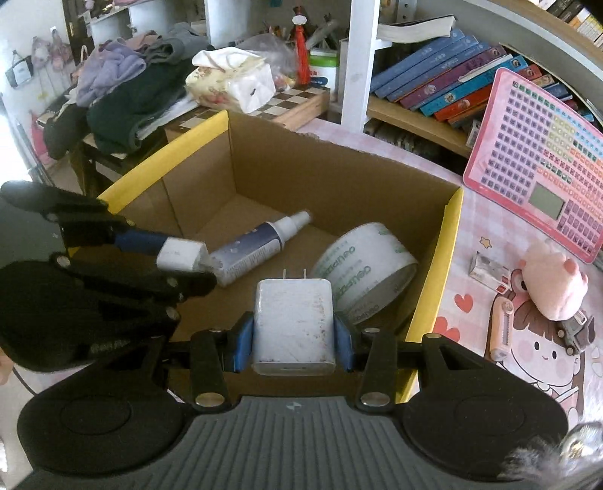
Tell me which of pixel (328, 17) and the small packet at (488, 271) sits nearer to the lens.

small packet at (488, 271)

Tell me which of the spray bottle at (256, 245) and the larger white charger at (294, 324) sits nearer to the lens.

larger white charger

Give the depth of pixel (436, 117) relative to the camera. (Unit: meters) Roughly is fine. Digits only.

0.43

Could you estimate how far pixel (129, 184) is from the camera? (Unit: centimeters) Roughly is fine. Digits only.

20

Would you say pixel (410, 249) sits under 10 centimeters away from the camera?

no

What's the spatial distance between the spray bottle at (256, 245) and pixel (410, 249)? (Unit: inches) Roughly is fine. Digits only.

6

